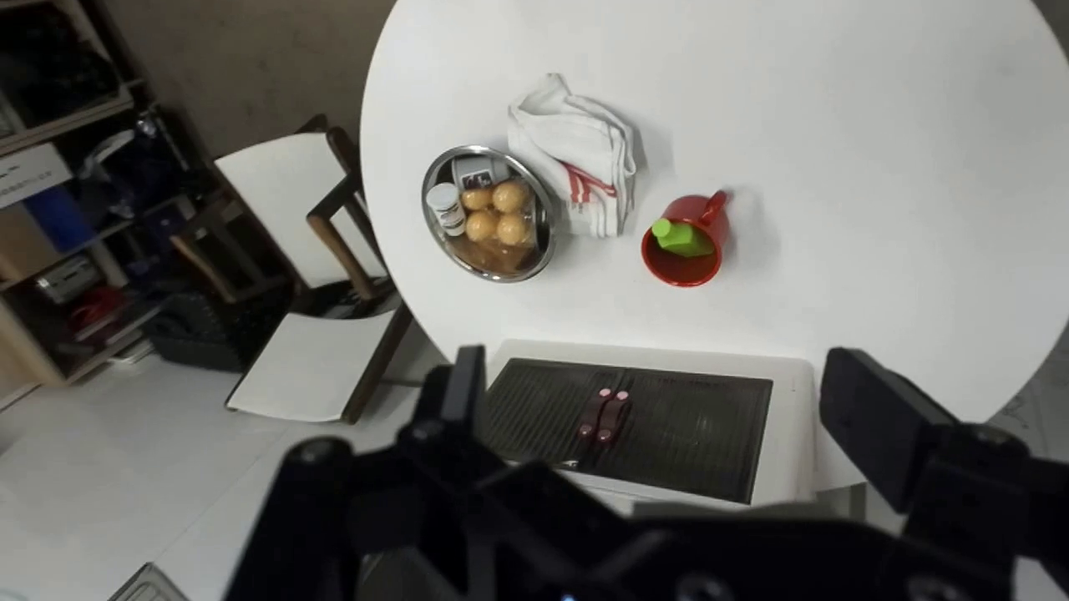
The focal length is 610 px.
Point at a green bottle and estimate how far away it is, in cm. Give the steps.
Pixel: (686, 238)
Edge pixels: (650, 228), (713, 249)
Span in the image = √((713 - 650)² + (249 - 228)²) = 66 px
Physical span ≈ 8.1 cm
Distance = focal length × physical span / span in the image = 610 × 8.1 / 66 = 74.9 cm
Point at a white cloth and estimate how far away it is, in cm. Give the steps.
Pixel: (585, 141)
Edge pixels: (533, 89), (628, 213)
Span in the image = √((628 - 533)² + (213 - 89)²) = 156 px
Physical span ≈ 19.4 cm
Distance = focal length × physical span / span in the image = 610 × 19.4 / 156 = 75.9 cm
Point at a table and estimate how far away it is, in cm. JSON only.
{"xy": [836, 168], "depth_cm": 67.9}
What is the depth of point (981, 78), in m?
0.582
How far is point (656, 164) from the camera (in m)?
0.760
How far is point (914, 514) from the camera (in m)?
0.089
